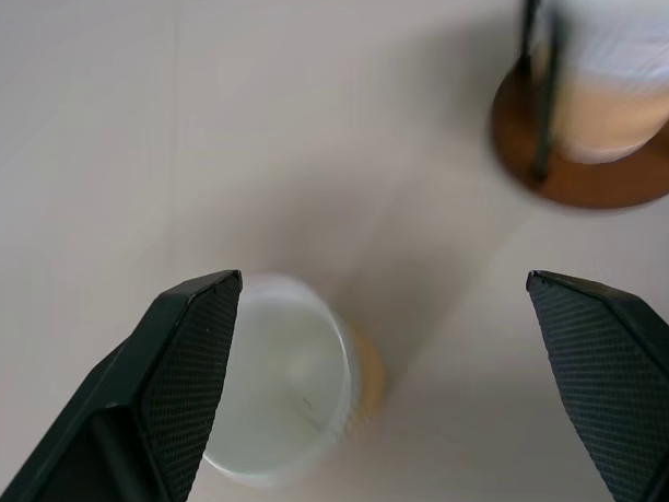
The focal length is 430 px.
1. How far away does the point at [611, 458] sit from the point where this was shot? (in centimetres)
7.3 centimetres.
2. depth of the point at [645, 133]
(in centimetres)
18.2 centimetres.
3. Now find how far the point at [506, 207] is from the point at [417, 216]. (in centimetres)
4.6 centimetres.
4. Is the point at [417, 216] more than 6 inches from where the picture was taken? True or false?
True.
